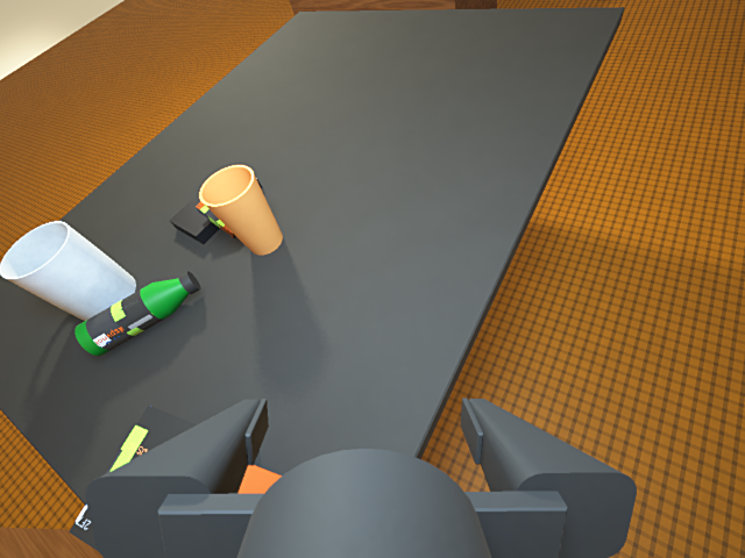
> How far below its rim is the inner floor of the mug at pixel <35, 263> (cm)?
11.9
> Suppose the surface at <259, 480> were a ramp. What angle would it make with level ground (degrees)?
52
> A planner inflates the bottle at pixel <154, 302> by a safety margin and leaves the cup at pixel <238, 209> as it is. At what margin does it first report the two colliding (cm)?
8.1
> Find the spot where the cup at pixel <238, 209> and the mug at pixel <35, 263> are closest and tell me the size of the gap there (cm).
17.5
